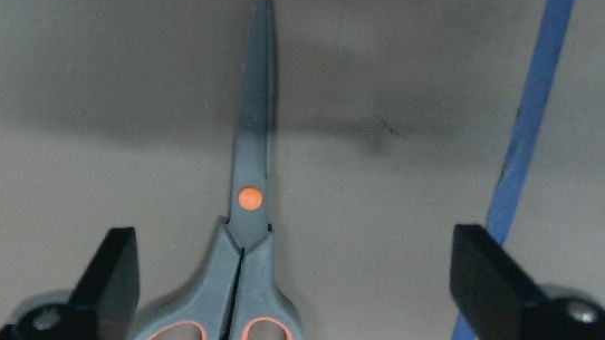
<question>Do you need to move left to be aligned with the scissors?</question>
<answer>Yep</answer>
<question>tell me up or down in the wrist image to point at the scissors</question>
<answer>Down</answer>
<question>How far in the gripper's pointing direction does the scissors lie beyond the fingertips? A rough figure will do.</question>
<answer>53mm</answer>
